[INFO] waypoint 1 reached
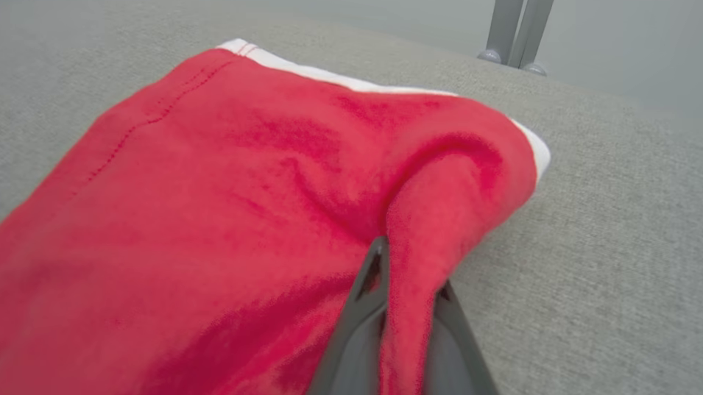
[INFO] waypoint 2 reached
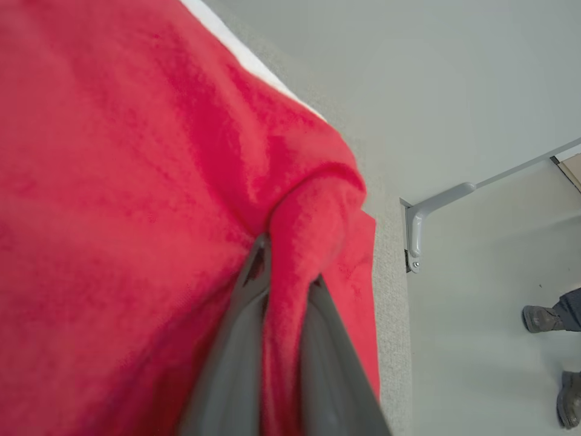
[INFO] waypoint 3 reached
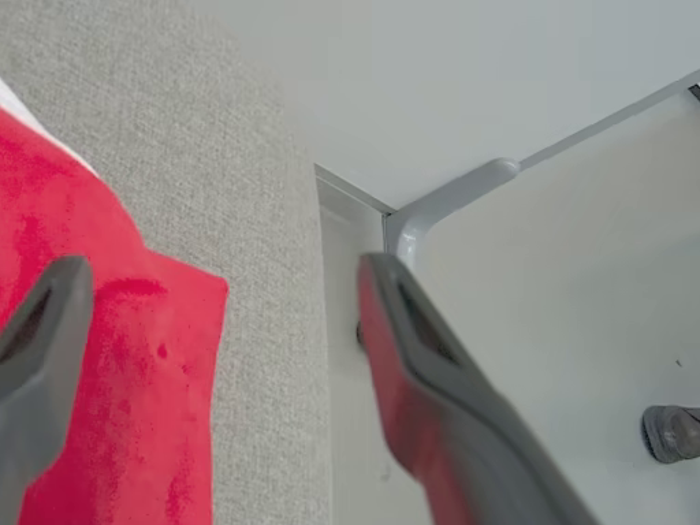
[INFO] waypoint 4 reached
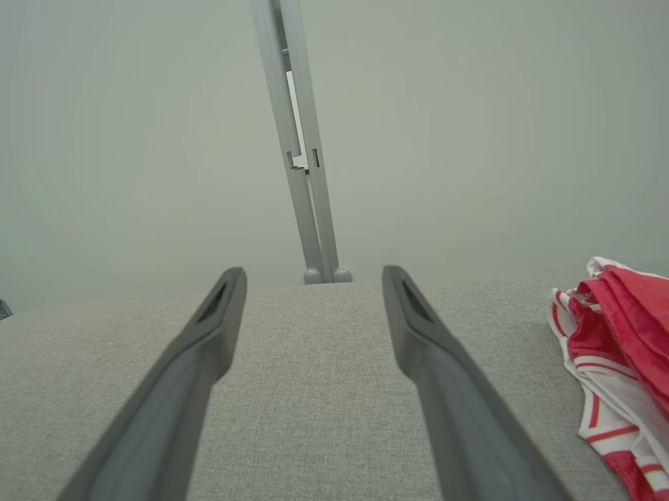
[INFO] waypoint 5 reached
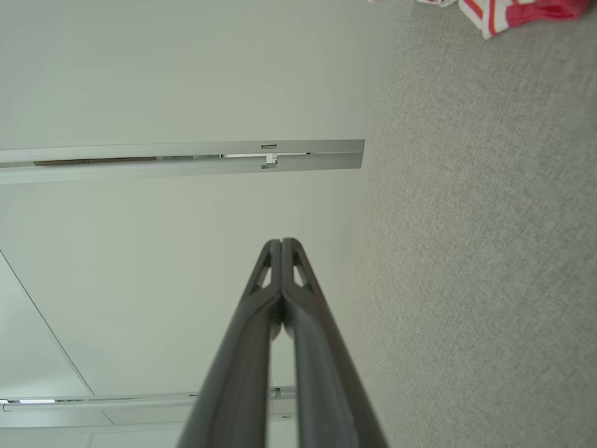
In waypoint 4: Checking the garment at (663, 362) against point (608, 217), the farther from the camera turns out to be point (608, 217).
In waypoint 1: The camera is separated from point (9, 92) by 24.8 centimeters.
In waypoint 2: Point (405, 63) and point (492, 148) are 30.5 centimeters apart.
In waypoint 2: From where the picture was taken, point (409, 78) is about 57.0 centimeters away.
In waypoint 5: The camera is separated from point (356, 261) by 44.8 centimeters.
